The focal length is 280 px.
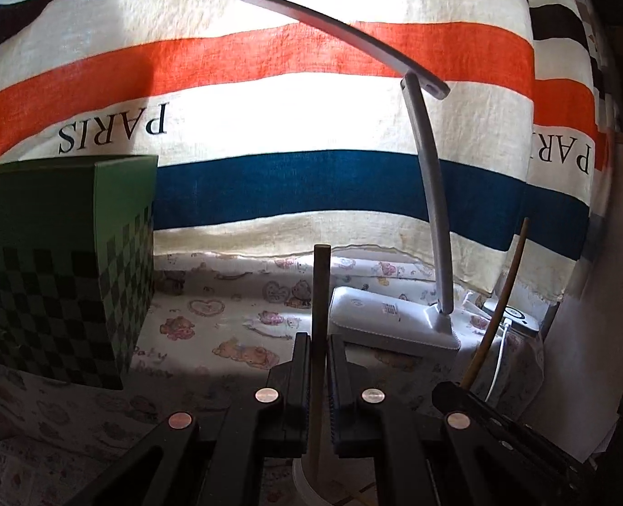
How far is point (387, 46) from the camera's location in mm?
182

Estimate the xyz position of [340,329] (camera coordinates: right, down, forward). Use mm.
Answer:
(25, 65, 229)

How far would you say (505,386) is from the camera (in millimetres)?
344

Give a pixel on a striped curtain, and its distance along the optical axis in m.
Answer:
(271, 101), 0.234 m

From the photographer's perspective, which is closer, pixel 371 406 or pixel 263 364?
pixel 371 406

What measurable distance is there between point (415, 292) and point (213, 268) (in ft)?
0.819

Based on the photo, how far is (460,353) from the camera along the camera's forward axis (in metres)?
0.253

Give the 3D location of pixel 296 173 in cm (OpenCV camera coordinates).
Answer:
(-1.5, -7.6, 26.0)

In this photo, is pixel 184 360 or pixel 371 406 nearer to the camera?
pixel 371 406

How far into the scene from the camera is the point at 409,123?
0.236 m

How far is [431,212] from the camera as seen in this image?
0.751ft

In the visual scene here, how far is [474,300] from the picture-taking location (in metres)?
0.357

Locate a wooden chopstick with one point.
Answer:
(319,292)

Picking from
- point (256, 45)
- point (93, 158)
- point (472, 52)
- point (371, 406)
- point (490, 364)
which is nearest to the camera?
point (371, 406)

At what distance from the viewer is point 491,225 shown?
0.204 m

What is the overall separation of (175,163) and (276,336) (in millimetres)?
188

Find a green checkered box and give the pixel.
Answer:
[52, 265]

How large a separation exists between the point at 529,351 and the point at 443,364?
7.68 inches

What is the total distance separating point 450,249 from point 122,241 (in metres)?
0.251

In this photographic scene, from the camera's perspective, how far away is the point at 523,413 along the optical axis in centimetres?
31.5

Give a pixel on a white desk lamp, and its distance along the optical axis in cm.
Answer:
(430,192), 21.8 cm
